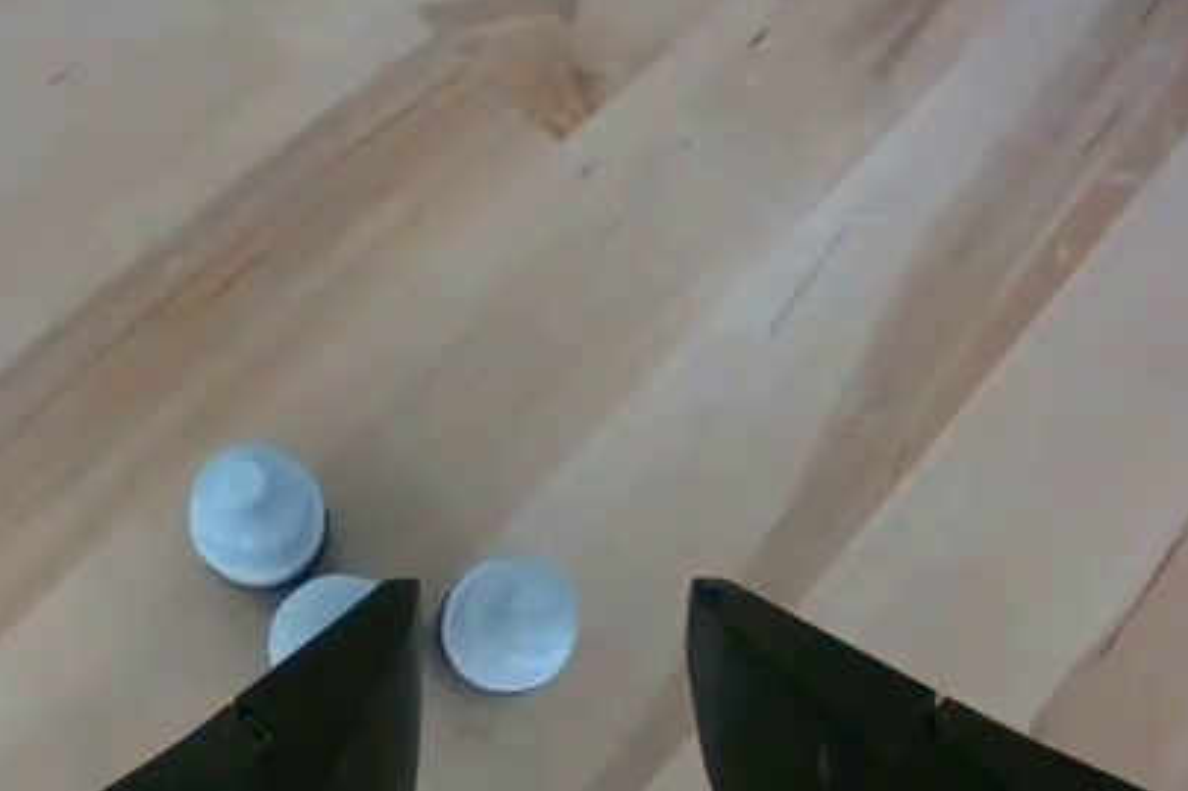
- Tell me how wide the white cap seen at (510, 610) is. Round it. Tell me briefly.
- 2 cm
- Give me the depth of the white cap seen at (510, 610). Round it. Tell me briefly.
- Its depth is about 12 cm.
